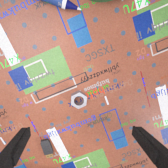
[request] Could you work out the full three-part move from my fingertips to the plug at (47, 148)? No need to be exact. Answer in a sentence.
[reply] Head 0.06 m left, 0.10 m down and 0.08 m forward.
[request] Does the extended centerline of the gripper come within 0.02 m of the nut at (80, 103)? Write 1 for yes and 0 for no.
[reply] 1
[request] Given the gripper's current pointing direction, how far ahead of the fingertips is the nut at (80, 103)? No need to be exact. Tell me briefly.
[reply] Something like 0.08 m.
